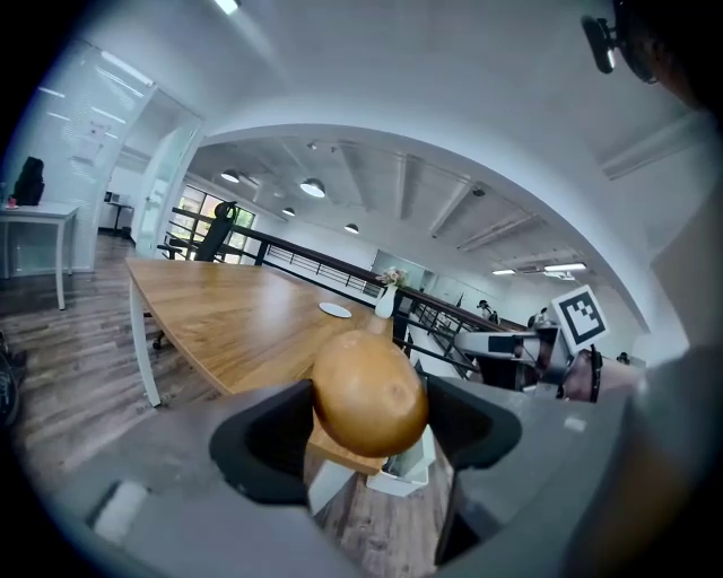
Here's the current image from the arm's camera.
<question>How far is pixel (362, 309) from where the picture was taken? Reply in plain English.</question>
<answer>Along the camera's viewing axis, pixel (362, 309) is 3.3 feet out.</answer>
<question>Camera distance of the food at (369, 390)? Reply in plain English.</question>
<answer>The depth of the food at (369, 390) is 0.3 feet.</answer>
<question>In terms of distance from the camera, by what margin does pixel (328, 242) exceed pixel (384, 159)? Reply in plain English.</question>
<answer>The range offset of pixel (328, 242) beyond pixel (384, 159) is 9.4 feet.</answer>
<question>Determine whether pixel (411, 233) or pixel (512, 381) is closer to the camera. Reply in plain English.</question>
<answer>Depth-wise, of pixel (411, 233) and pixel (512, 381), the nearer is pixel (512, 381).</answer>
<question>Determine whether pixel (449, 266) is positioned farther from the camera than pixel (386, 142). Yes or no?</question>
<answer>yes</answer>
